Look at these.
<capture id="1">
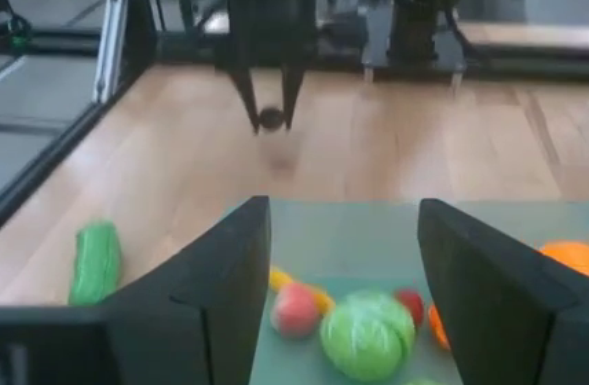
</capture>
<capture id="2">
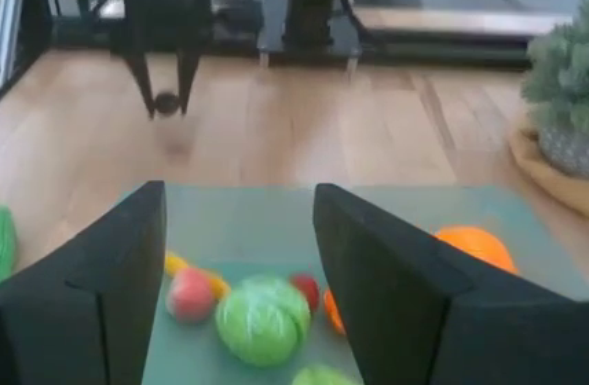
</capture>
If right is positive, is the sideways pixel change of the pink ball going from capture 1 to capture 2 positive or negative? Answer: negative
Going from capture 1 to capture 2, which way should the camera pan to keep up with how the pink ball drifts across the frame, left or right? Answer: left
